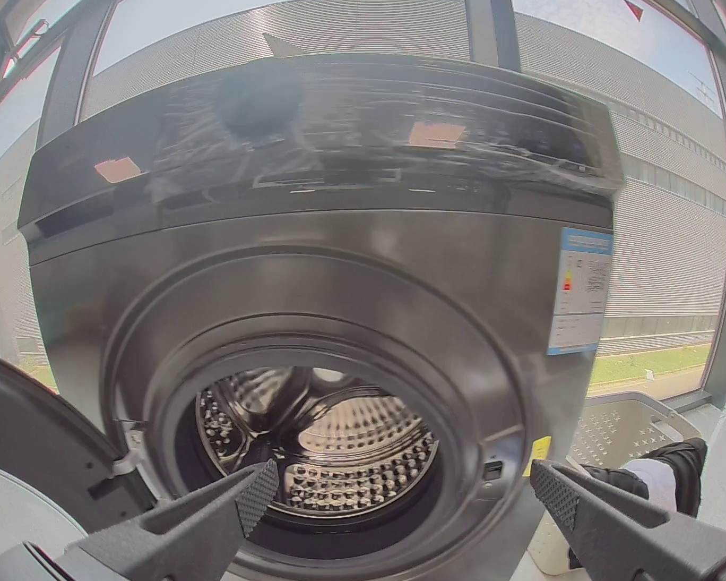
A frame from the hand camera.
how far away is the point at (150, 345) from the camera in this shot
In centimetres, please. Approx. 20.8 cm.
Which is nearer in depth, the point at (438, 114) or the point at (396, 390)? The point at (438, 114).
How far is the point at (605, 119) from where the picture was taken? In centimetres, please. Approx. 17.6 cm.
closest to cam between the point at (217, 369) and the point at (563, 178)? The point at (563, 178).
